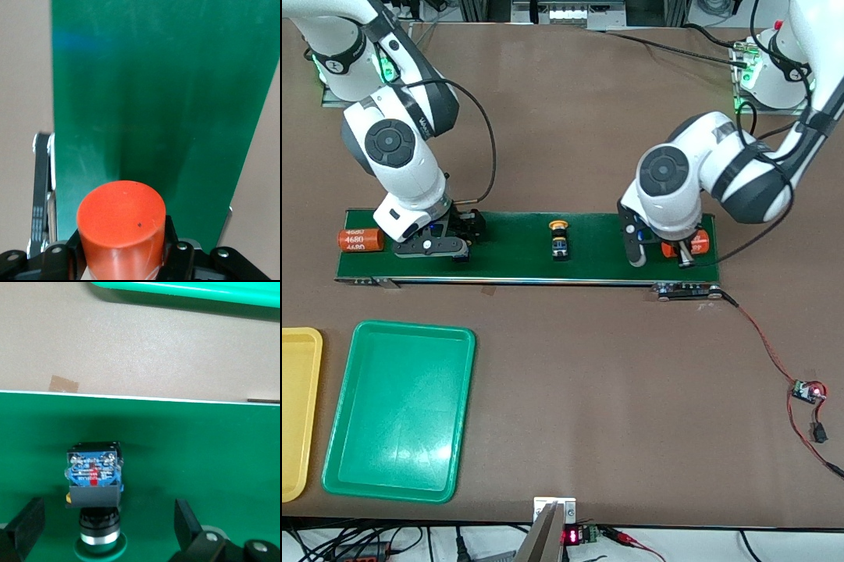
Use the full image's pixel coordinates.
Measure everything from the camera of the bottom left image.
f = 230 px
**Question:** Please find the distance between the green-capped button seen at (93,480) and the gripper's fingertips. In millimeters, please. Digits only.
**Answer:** 37

